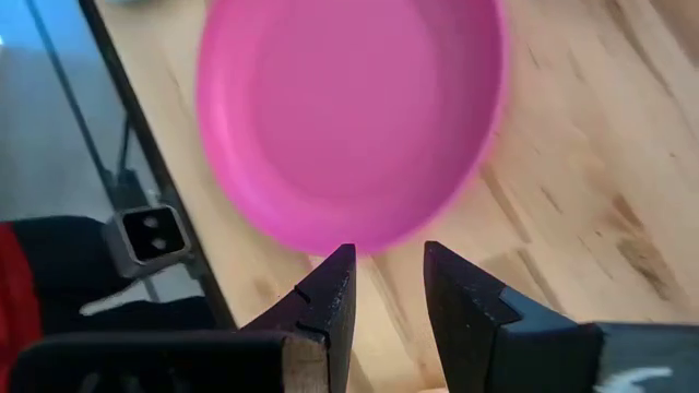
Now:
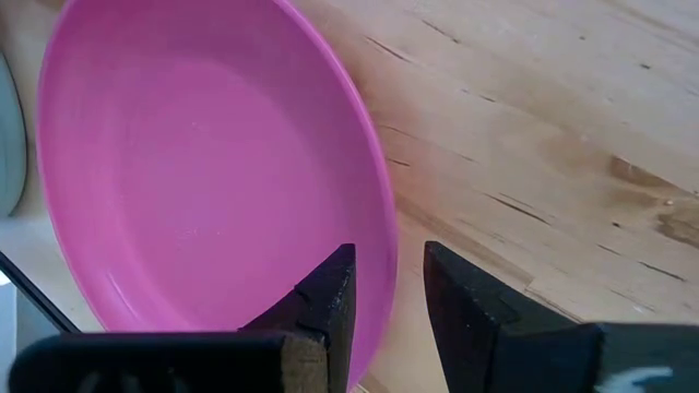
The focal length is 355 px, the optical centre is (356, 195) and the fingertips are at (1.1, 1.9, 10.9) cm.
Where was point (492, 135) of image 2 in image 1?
[561, 145]
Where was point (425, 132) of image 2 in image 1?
[521, 119]
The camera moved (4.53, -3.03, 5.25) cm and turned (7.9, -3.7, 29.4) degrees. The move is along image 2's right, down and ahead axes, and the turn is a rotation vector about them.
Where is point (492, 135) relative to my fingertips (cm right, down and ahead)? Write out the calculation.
Same point in image 1: (561, 145)
Lens distortion: small
With the camera's turn undone = (561, 145) rotated by (-7.9, 3.7, -29.4) degrees = (545, 91)
Shift in x = 545 - 492 = 53 px
Pixels from centre = 545 - 356 = 189 px
Depth = (focal length × move right - pixels from centre × move ahead) / shift = (355 × 4.53 - 189 × 5.25) / 53 = (1608.15 - 992.25) / 53 = 615.9 / 53 = 11.6 cm
Right of the camera = (x - centre x) × depth / focal length = (492 - 356) × 11.6 / 355 = 4.4 cm
Down from the camera = (y - centre y) × depth / focal length = (135 - 195) × 11.6 / 355 = -2.0 cm
Offset = (right, down, depth) - fingertips = (4.4, -2.0, 11.6) - (1.1, 1.9, 10.9) = (3.3, -3.9, 0.7) cm
Would the fingertips close on that exact spot? no
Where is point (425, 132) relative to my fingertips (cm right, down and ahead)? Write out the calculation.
Same point in image 1: (521, 119)
Lens distortion: small
With the camera's turn undone = (521, 119) rotated by (-7.9, 3.7, -29.4) degrees = (496, 90)
Shift in x = 496 - 425 = 71 px
Pixels from centre = 496 - 356 = 140 px
Depth = (focal length × move right - pixels from centre × move ahead) / shift = (355 × 4.53 - 140 × 5.25) / 71 = (1608.15 - 735) / 71 = 873.15 / 71 = 12.3 cm
Right of the camera = (x - centre x) × depth / focal length = (425 - 356) × 12.3 / 355 = 2.4 cm
Down from the camera = (y - centre y) × depth / focal length = (132 - 195) × 12.3 / 355 = -2.2 cm
Offset = (right, down, depth) - fingertips = (2.4, -2.2, 12.3) - (1.1, 1.9, 10.9) = (1.3, -4.1, 1.4) cm
Would the fingertips close on that exact spot? no
